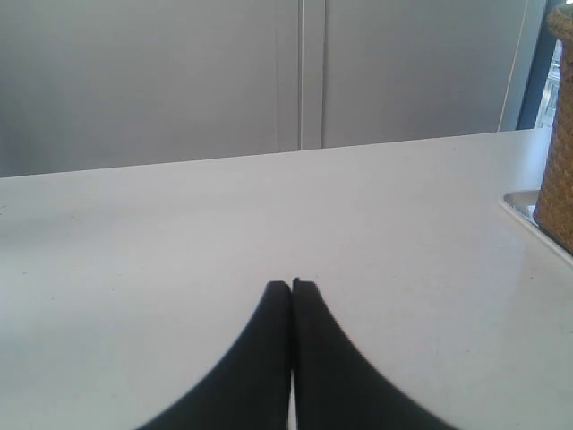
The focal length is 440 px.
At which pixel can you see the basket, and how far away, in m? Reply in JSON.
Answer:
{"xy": [561, 161], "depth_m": 0.440}

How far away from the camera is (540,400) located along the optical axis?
31.0 cm

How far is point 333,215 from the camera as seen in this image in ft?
1.855

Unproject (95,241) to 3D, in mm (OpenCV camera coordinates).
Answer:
(-221, 54, 518)

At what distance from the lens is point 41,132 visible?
92.0cm

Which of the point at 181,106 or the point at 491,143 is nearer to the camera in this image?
the point at 491,143

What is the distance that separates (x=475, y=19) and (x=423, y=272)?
816mm

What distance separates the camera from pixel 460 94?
1106 mm

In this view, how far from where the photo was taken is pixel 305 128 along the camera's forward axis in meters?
1.053

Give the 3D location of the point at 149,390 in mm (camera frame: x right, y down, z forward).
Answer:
(-100, 144, 328)

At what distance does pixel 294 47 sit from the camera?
3.161ft

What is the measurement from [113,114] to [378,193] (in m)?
0.614

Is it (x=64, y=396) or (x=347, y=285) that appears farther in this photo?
(x=347, y=285)

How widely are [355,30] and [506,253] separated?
2.175 feet

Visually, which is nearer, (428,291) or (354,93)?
(428,291)

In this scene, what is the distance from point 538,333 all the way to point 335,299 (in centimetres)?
17.0

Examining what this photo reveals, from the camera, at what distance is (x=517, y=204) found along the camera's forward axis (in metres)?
0.562

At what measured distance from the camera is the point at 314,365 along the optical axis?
0.076 m
